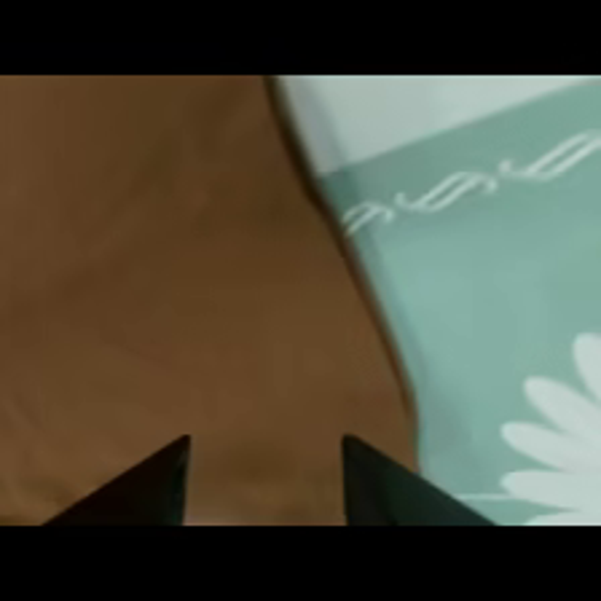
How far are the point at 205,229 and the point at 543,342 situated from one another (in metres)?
0.136

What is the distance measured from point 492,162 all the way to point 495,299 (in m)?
0.046

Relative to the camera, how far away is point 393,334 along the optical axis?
0.234 metres

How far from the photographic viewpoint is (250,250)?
24.9 cm

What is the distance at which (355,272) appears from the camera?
0.755 feet

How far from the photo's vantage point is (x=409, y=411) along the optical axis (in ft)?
0.797

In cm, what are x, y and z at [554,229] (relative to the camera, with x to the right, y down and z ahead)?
(9.2, -3.3, 19.3)

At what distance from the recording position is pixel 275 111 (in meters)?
0.223

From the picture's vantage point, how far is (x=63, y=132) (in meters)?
0.276

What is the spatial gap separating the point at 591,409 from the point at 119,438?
0.227m

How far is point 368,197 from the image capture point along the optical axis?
0.220 meters

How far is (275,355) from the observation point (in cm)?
26.2

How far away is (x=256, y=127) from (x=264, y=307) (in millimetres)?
71

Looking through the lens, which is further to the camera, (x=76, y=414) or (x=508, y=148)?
(x=76, y=414)

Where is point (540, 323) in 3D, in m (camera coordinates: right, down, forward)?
(0.093, -0.004, 0.205)

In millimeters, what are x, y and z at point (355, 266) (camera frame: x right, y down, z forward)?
(35, -25, 229)

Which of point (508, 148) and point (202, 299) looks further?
point (202, 299)

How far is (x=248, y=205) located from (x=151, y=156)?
49 mm

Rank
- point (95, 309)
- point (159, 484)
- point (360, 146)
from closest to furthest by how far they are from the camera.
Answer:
point (159, 484), point (360, 146), point (95, 309)

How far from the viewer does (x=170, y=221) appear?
0.264 meters

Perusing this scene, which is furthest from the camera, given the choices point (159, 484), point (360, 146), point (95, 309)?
point (95, 309)

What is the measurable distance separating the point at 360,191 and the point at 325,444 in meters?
0.110
